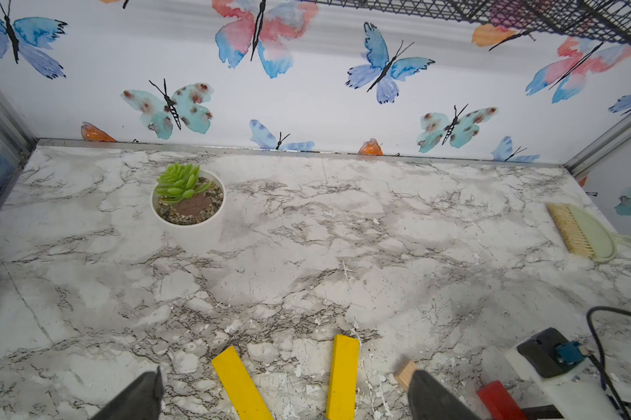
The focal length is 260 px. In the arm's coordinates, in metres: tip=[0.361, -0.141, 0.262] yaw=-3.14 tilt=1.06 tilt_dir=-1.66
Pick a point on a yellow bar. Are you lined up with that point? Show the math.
Yellow bar: pixel (257, 418)
Going straight down, the gripper lands at: (247, 405)
Error right in the image ~ 0.011 m
Error up in the image ~ -0.011 m
Image right, in the arm's axes = (cos(yaw), sin(yaw)) = (cos(-3.14), sin(-3.14)) = (-1.000, -0.002)
Image up, in the arm's axes = (-sin(yaw), cos(yaw)) = (0.002, -1.000)
Move = error right * image right + error up * image up = 0.011 * (-1.000, -0.002) + (-0.011) * (0.002, -1.000) = (-0.011, 0.011) m
Target = tip + move = (0.361, -0.141) + (-0.011, 0.011) = (0.350, -0.130) m
Distance to move = sqrt((-0.011)**2 + 0.011**2) = 0.016 m
Lined up (within 0.02 m)? 0.016 < 0.02, so yes
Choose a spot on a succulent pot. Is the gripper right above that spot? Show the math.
Succulent pot: pixel (197, 237)
Going straight down, the gripper lands at: (247, 405)
Error right in the image ~ -0.079 m
Error up in the image ~ 0.173 m
Image right, in the arm's axes = (cos(yaw), sin(yaw)) = (cos(-3.14), sin(-3.14)) = (-1.000, -0.002)
Image up, in the arm's axes = (-sin(yaw), cos(yaw)) = (0.002, -1.000)
Move = error right * image right + error up * image up = -0.079 * (-1.000, -0.002) + 0.173 * (0.002, -1.000) = (0.079, -0.173) m
Target = tip + move = (0.361, -0.141) + (0.079, -0.173) = (0.440, -0.314) m
Distance to move = sqrt(0.079**2 + (-0.173)**2) = 0.190 m
Lined up (within 0.02 m)? 0.190 >= 0.02, so no
